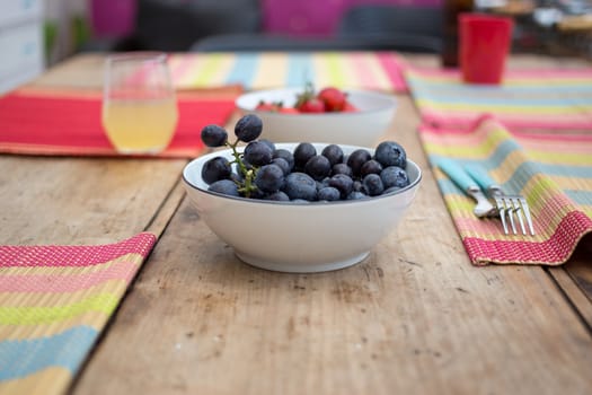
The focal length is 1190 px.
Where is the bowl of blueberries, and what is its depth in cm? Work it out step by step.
Pixel: (298, 198)
Endpoints: (185, 186), (408, 207)
Span in pixels = sqrt((408 - 185)^2 + (207 - 186)^2) = 224 px
True span: about 16.2 cm
Depth = focal length * true span / span in pixels = 1190 * 16.2 / 224 = 86.1 cm
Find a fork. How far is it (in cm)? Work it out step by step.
Pixel: (504, 202)
Endpoints: (470, 165), (533, 235)
Span in pixels = sqrt((533 - 470)^2 + (235 - 165)^2) = 94 px
True span: about 7.8 cm
Depth = focal length * true span / span in pixels = 1190 * 7.8 / 94 = 98.7 cm
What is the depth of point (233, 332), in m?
0.792
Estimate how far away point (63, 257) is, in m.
0.890
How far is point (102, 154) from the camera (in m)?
1.176
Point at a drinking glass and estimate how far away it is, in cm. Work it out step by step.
Pixel: (139, 103)
Endpoints: (135, 52), (142, 152)
Span in pixels = sqrt((142 - 135)^2 + (152 - 52)^2) = 100 px
True span: about 10.0 cm
Depth = focal length * true span / span in pixels = 1190 * 10.0 / 100 = 119.0 cm
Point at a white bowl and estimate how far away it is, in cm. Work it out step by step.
Pixel: (298, 222)
Endpoints: (199, 213), (392, 227)
Span in pixels = sqrt((392 - 199)^2 + (227 - 213)^2) = 194 px
True span: about 13.9 cm
Depth = focal length * true span / span in pixels = 1190 * 13.9 / 194 = 85.3 cm
